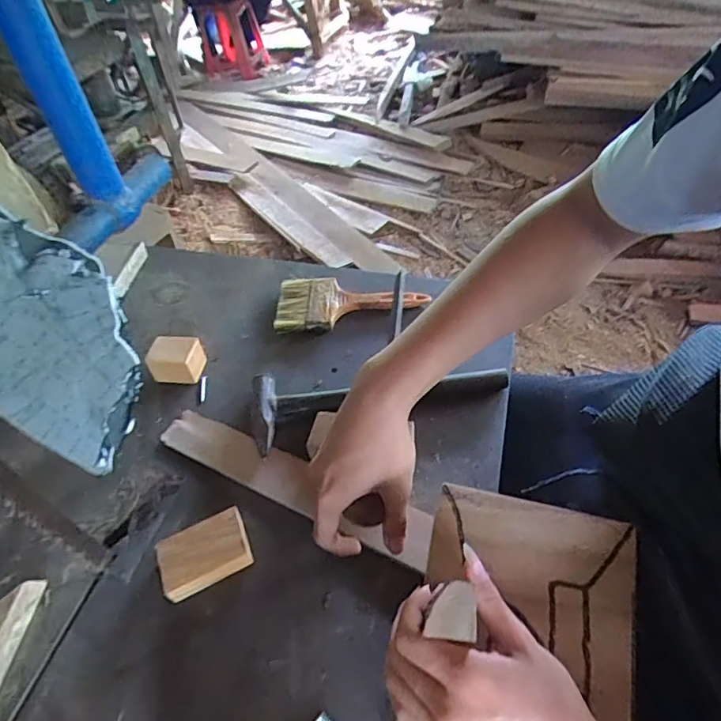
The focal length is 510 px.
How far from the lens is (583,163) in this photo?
2.23m

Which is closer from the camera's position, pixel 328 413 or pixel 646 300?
pixel 328 413

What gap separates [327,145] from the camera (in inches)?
99.83

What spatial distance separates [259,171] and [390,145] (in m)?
0.64

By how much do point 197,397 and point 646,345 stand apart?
146.7cm

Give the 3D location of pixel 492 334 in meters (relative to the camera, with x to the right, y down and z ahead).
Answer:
(0.105, -0.021, 0.407)

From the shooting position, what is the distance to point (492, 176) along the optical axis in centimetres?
226.0

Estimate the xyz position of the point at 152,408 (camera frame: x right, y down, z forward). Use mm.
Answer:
(-227, 52, 557)

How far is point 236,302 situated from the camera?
653mm

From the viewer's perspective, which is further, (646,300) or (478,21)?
(478,21)

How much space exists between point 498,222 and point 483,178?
31.0 cm

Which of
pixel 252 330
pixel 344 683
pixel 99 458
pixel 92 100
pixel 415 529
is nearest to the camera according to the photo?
pixel 99 458

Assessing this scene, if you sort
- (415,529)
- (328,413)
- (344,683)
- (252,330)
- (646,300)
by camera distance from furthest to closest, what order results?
(646,300), (252,330), (328,413), (415,529), (344,683)

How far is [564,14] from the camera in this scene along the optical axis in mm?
1885

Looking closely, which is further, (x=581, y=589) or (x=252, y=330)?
(x=252, y=330)

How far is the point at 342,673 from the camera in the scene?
0.38 m

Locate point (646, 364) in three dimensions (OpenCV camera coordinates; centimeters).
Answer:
(86.6, 1.3, 154.3)

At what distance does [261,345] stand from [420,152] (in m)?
2.04

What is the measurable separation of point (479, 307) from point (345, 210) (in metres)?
1.85

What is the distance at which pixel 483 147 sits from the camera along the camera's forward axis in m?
2.31

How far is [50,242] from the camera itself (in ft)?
1.09

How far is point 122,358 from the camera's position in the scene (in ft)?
1.15

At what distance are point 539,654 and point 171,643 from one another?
10.88 inches
